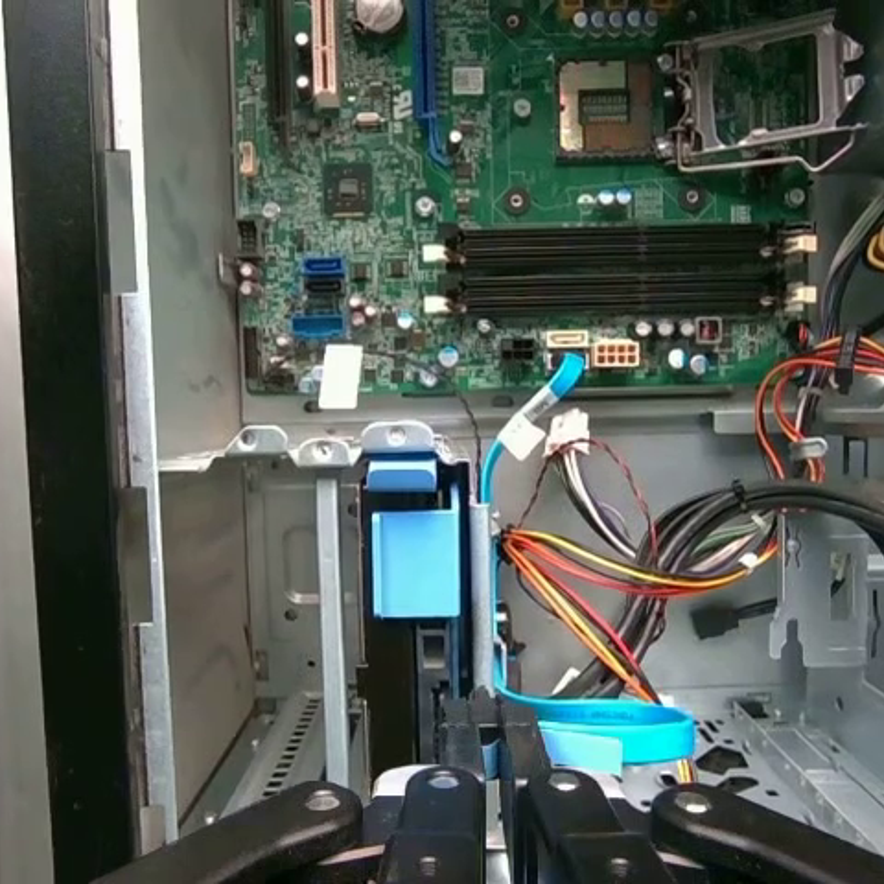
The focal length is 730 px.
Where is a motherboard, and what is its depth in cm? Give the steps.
Location: (472, 203)
Opposite edges: (236, 197), (809, 197)
Size in pixels = 809 - 236 = 573 px
Real size ≈ 24.4 cm
Distance = focal length × real size / size in pixels = 730 × 24.4 / 573 = 31.1 cm
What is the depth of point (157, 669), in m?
0.170
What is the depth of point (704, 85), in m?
0.300
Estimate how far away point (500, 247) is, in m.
0.305
